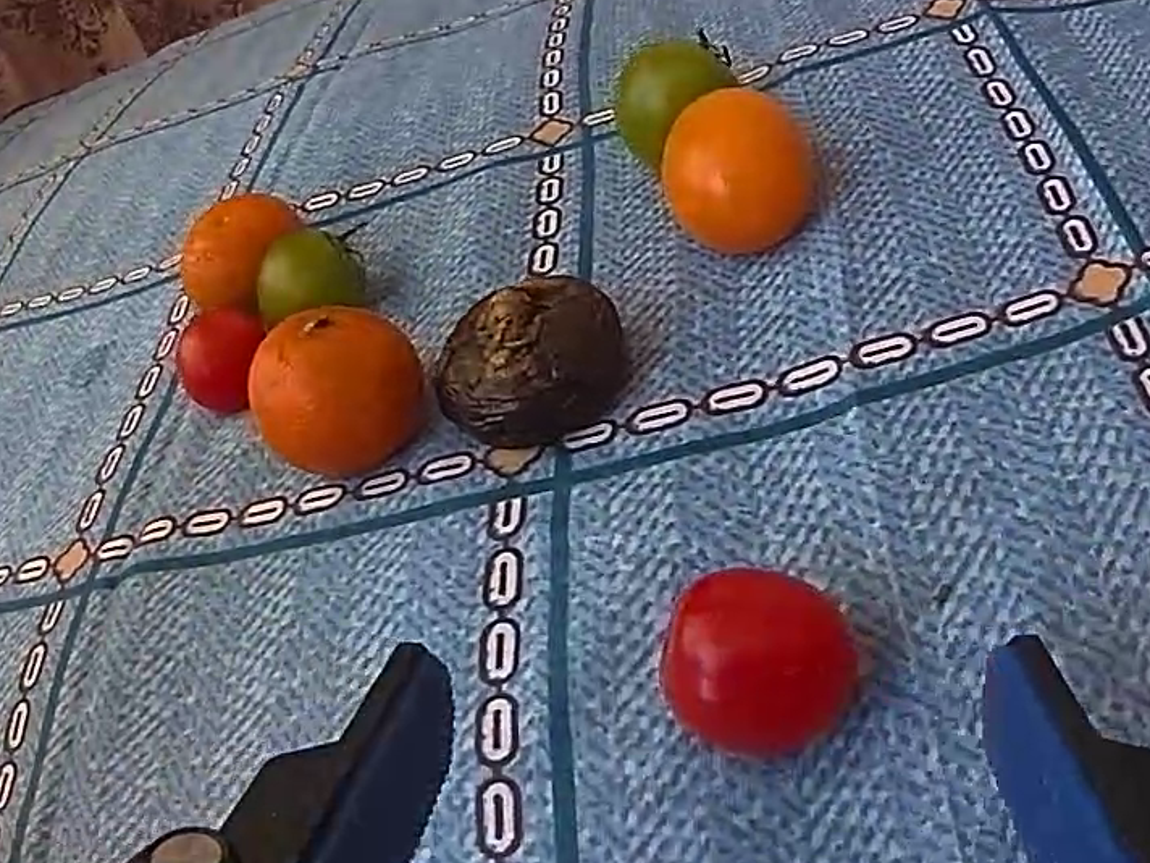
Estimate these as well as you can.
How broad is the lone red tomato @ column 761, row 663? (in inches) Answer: around 1.2 inches
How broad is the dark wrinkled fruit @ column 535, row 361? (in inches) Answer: around 1.6 inches
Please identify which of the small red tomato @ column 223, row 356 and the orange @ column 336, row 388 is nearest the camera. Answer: the orange
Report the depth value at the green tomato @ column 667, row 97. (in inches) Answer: around 9.7 inches
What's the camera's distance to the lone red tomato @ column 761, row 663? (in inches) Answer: around 5.4 inches
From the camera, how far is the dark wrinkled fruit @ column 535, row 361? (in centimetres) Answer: around 19.4 centimetres
